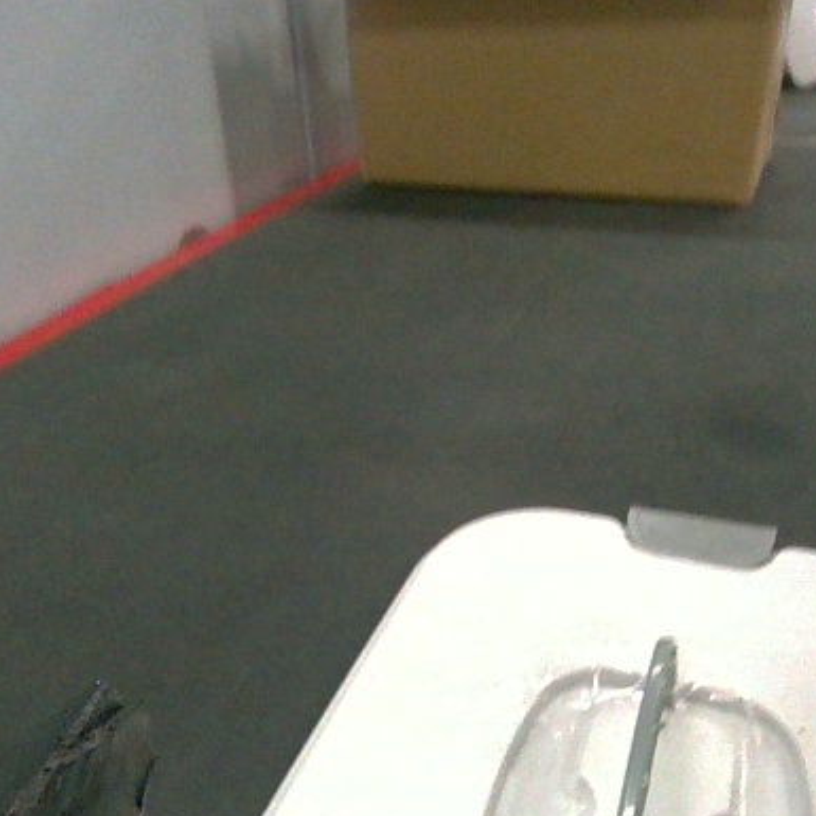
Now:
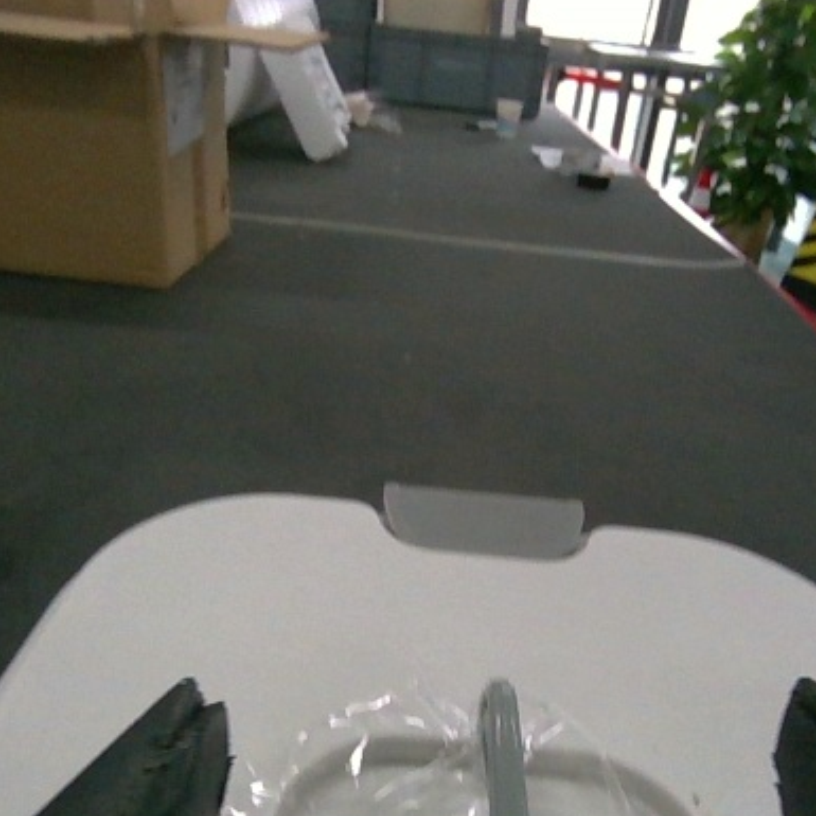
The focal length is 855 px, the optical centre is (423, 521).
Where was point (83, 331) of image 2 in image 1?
[695, 242]
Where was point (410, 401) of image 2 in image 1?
out of view
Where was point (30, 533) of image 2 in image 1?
[786, 410]
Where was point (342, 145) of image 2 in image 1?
out of view
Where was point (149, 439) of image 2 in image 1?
out of view
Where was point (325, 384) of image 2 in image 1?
out of view
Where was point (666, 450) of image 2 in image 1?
out of view
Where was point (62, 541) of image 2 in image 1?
out of view
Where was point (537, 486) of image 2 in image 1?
out of view
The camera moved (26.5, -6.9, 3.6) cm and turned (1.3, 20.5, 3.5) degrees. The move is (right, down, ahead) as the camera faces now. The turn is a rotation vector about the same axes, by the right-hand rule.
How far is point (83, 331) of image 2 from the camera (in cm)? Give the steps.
Same point in image 1: (695, 242)
Lens distortion: small
Without the rotation = (695, 242) rotated by (-1.3, -20.5, -3.5) degrees = (364, 269)
Parallax in x = 364 - 83 = 281 px
Pixels from centre = 364 - 423 = -59 px
Depth = (focal length * move right - pixels from centre * move ahead) / parallax = (855 * 26.5 - (-59) * 3.6) / 281 = (22657.5 - (-212.4)) / 281 = 22869.9 / 281 = 81.4 cm
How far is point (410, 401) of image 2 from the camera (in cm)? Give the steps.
Same point in image 1: out of view, so can't triangulate
Depth: about 75.0 cm
